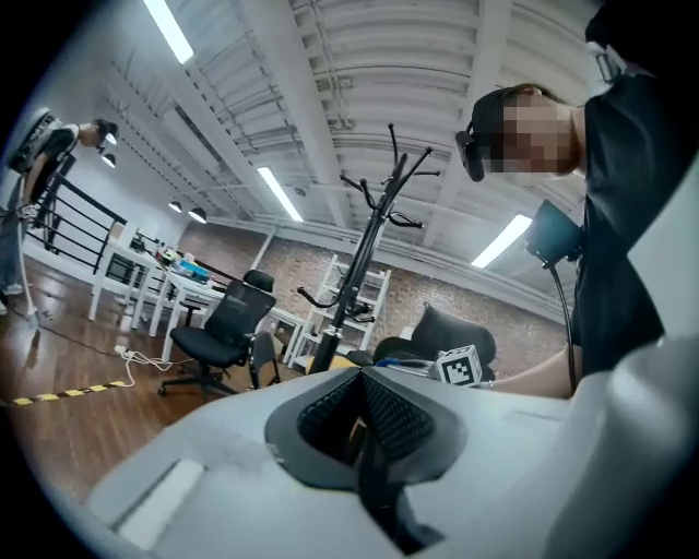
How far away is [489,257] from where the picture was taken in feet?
6.026

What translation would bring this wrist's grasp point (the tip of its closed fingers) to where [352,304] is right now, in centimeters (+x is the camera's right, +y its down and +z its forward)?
(-1.5, 0.0, 31.9)

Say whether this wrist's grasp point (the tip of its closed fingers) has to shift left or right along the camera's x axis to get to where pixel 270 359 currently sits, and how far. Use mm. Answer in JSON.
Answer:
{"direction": "left", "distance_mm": 534}

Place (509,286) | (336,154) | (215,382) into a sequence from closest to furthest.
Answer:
(215,382) < (336,154) < (509,286)

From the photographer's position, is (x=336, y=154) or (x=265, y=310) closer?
(x=265, y=310)

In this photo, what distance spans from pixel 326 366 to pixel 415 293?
2924mm

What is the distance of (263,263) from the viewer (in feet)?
12.434

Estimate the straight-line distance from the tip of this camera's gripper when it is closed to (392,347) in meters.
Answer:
0.374

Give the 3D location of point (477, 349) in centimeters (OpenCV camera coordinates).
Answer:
(44.0, 23.7, 49.0)

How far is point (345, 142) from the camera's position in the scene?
1.736m

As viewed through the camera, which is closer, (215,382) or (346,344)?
(215,382)

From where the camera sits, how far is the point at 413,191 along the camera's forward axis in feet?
7.017

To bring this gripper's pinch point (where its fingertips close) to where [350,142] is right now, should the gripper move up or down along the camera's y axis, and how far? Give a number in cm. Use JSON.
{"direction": "up", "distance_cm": 185.4}

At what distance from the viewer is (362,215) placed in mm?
3131

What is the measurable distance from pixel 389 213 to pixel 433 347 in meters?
0.447

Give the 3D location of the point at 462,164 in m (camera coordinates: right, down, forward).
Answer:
(1.061, -1.186, 1.248)

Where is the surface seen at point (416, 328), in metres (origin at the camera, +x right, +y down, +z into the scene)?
(0.177, 0.127, 0.451)

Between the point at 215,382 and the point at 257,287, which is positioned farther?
the point at 257,287

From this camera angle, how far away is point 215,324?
1.218 m

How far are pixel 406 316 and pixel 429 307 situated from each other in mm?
2626

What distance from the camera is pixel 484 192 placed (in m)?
1.601

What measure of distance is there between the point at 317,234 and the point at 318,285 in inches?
50.58

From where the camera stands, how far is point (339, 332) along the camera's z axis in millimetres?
418

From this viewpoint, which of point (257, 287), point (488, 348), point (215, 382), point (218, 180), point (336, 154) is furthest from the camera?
point (218, 180)

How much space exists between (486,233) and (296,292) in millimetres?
3702

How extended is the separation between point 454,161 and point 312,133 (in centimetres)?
153.0

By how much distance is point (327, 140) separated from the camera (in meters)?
1.651
